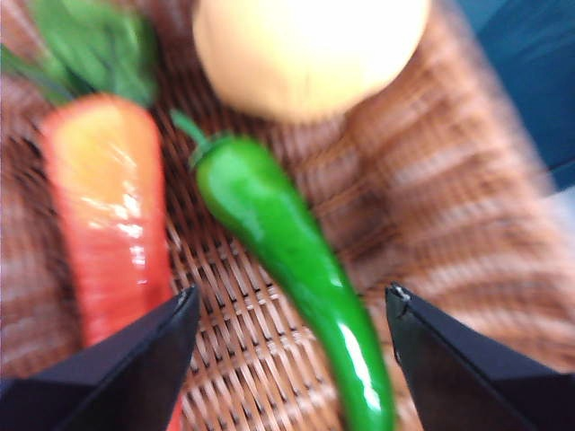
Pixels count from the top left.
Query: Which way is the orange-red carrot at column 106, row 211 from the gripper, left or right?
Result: left
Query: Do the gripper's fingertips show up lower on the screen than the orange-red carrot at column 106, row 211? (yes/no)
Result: yes
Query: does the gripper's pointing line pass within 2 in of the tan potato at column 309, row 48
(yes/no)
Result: no
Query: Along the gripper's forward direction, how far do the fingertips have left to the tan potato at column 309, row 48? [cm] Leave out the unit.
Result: 3.6
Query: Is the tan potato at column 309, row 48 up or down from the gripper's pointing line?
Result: up
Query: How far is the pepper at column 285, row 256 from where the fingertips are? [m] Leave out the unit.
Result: 0.028
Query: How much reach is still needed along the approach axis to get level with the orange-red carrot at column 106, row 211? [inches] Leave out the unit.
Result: 1.1
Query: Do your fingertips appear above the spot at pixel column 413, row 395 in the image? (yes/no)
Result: yes
